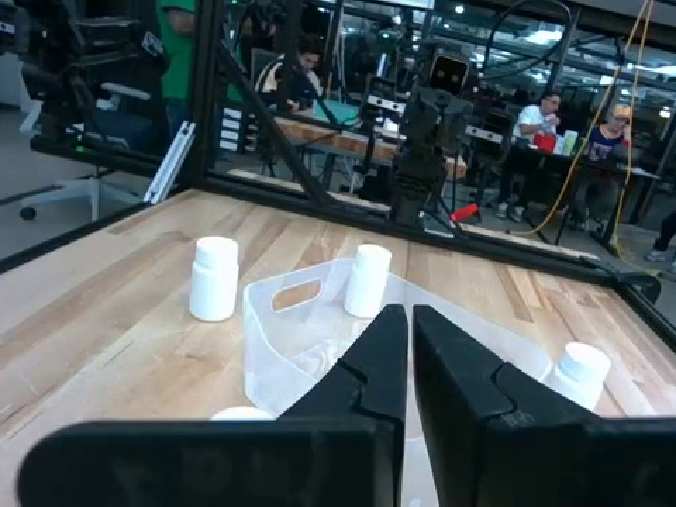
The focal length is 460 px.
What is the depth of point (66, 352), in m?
0.35
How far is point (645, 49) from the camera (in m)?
4.37
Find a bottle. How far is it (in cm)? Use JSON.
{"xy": [216, 266], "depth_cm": 40.8}
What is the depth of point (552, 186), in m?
4.16
